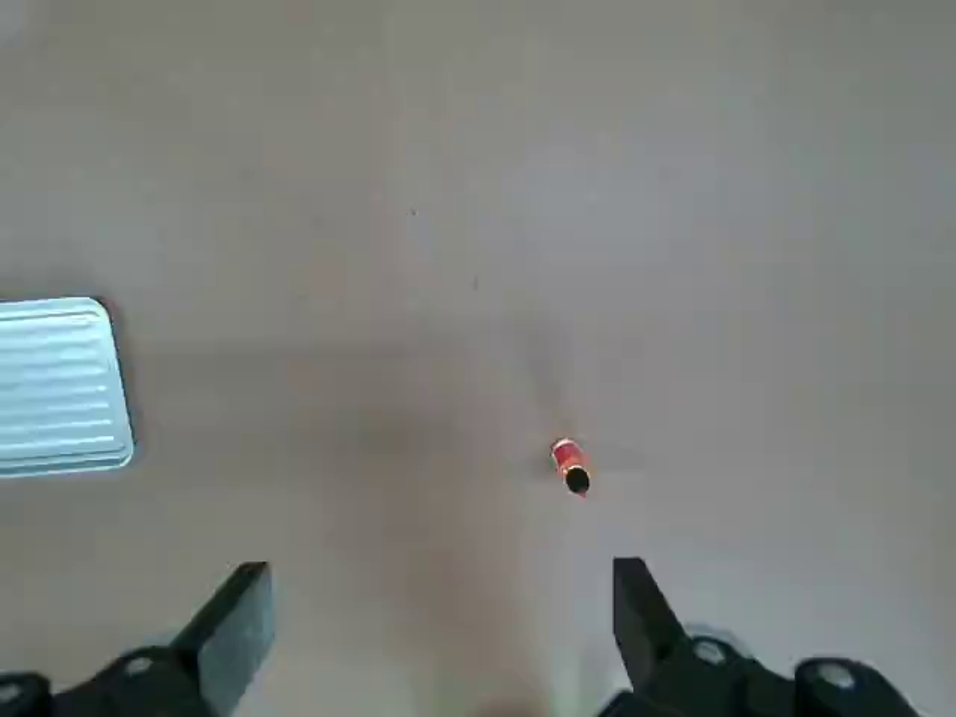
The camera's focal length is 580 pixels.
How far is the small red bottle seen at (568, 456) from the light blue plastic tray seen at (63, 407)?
roughly 57.7 cm
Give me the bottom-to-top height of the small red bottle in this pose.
Its top is 10.0 cm up.
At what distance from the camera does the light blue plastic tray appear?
65.8 cm, roughly.
